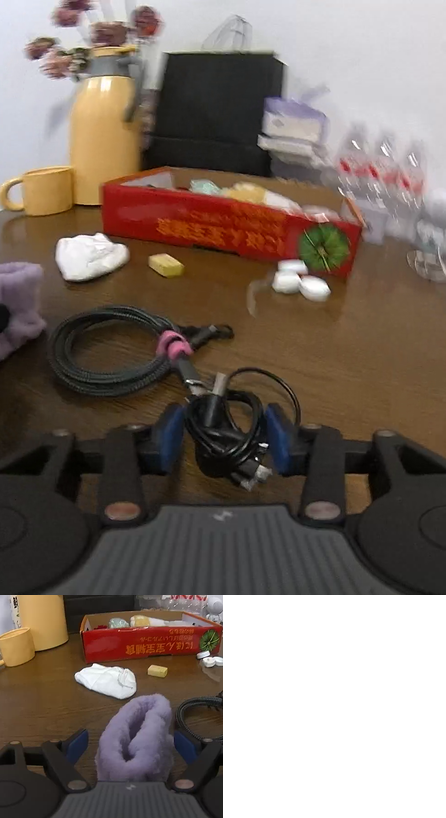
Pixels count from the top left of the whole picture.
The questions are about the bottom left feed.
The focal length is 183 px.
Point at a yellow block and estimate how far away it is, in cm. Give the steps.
Location: (157, 670)
Opposite edges: (147, 669), (167, 673)
Size in pixels = √((167 - 147)² + (673 - 669)²) = 20 px
Actual size ≈ 3.6 cm
Depth = focal length · actual size / size in pixels = 183 · 3.6 / 20 = 32.9 cm
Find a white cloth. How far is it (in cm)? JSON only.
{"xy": [106, 681], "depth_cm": 28.7}
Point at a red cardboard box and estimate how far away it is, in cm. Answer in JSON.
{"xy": [150, 643], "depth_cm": 37.5}
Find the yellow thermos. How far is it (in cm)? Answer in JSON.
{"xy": [42, 599], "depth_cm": 40.1}
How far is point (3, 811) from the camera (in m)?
0.037
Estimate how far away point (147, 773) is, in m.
0.104
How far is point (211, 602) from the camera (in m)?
0.666
